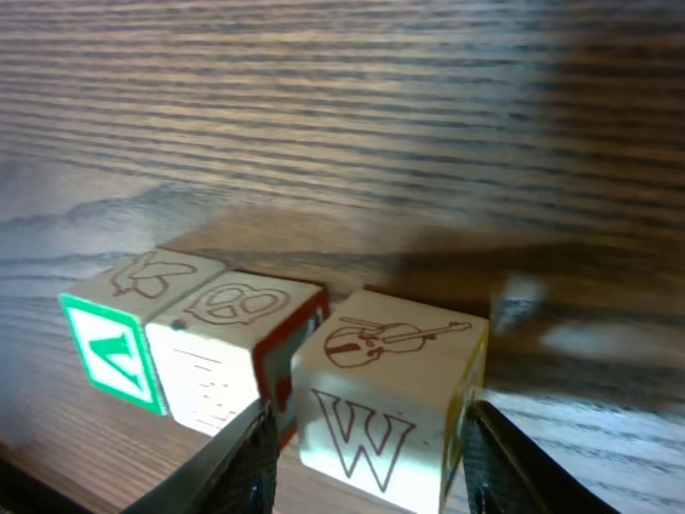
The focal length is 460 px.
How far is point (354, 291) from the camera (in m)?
0.111
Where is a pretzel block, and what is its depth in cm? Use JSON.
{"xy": [227, 336], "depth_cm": 9.5}
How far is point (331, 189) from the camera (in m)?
0.103
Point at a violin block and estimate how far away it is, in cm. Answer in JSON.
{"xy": [390, 361], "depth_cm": 8.6}
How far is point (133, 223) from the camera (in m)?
0.140
